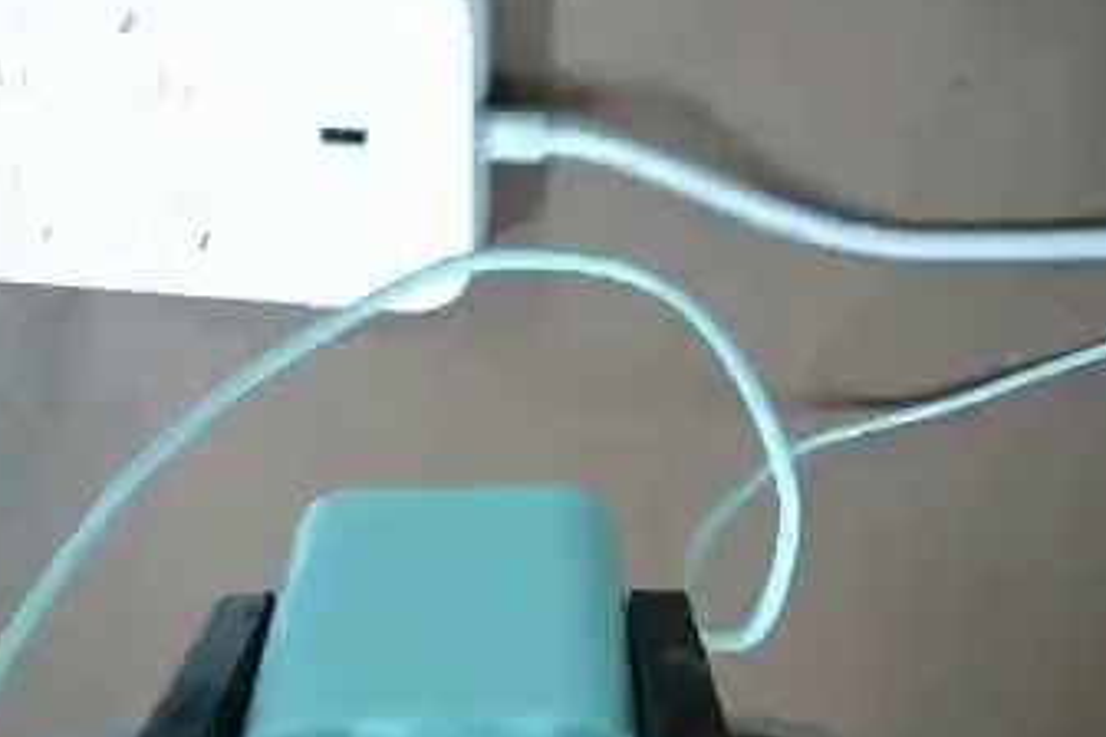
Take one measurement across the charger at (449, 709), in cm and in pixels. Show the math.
Physical span: about 3.8 cm
Opposite edges: (248, 718), (633, 701)
Apparent span = sqrt((633 - 248)^2 + (718 - 701)^2) = 385 px
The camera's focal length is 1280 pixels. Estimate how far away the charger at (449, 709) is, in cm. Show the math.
Depth = focal length * physical span / apparent span = 1280 * 3.8 / 385 = 12.6 cm
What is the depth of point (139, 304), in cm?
35.8
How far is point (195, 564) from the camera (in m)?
0.394
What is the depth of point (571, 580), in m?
0.140
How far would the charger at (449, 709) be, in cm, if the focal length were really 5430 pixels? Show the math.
Depth = focal length * physical span / apparent span = 5430 * 3.8 / 385 = 53.6 cm
